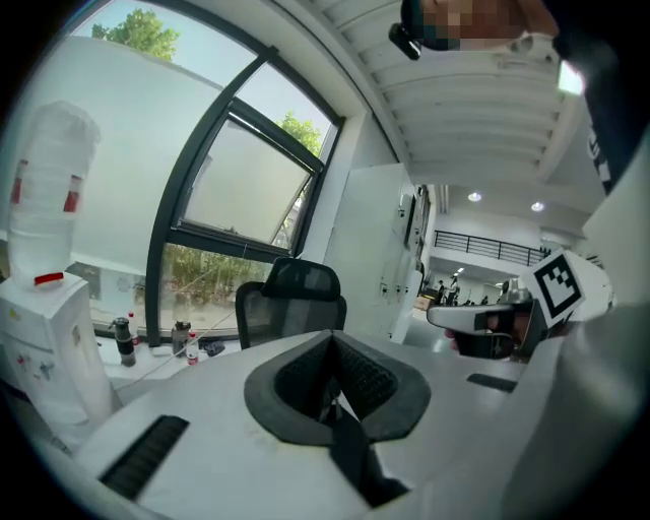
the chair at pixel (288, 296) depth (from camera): 24.2 in
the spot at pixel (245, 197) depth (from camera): 38.6 in
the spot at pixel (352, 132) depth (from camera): 44.2 in
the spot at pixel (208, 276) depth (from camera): 33.4 in
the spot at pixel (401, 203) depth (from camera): 33.2 in
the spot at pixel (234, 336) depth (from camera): 37.3 in
